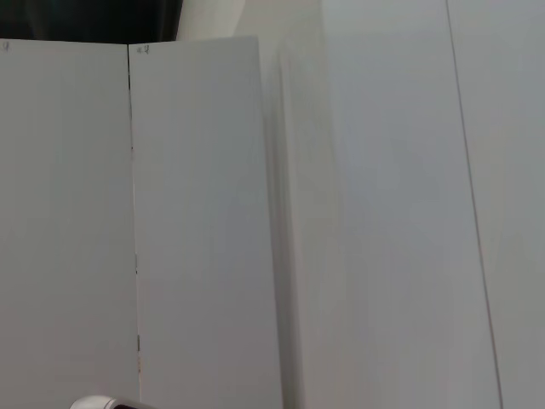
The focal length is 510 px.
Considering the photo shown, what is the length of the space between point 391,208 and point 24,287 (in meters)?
0.916

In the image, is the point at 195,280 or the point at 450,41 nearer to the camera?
the point at 450,41

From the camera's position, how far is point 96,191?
1.237 m

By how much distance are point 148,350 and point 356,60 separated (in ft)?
2.700

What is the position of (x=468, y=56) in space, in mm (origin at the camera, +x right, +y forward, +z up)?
(198, 540, 156)

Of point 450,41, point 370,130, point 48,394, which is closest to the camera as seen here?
point 450,41

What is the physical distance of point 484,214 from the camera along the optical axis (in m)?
0.538

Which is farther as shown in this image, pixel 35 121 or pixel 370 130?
pixel 35 121

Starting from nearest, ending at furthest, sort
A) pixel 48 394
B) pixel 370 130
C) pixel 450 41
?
pixel 450 41, pixel 370 130, pixel 48 394

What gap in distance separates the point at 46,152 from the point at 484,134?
3.405 ft

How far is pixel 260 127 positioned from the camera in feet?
4.115

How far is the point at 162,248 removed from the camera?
1.235 m

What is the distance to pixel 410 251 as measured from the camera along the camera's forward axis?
2.260 feet

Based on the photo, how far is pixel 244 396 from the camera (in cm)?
121.9

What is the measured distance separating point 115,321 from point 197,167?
16.16 inches

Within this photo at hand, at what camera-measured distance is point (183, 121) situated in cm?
124.4

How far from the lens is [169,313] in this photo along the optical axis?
4.019 feet

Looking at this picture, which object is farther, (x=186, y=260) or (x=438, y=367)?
(x=186, y=260)

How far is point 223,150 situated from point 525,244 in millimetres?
863

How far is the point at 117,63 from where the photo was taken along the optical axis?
1.231 m

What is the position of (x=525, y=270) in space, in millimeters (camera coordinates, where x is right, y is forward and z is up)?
(232, 487, -60)

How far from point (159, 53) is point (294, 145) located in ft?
1.349

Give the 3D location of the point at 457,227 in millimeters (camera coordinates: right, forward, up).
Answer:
(203, 587, -24)
